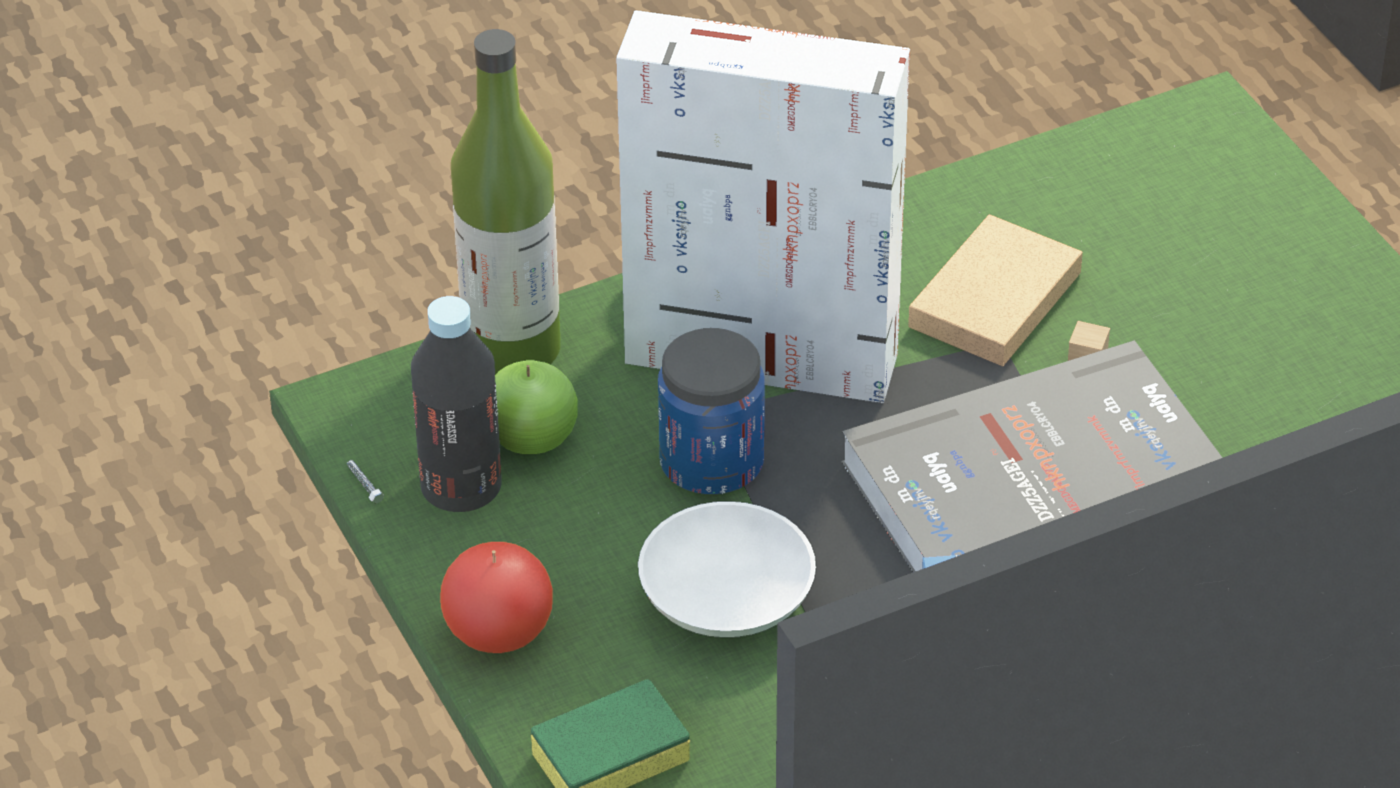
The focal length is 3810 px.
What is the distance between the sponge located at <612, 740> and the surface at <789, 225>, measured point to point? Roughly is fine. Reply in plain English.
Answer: It comes to 0.4 m.
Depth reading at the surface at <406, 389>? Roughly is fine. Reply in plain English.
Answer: Approximately 2.9 m.
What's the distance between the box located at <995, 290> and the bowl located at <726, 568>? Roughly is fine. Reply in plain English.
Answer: They're about 0.3 m apart.
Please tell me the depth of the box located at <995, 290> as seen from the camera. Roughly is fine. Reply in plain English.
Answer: Maybe 3.0 m.
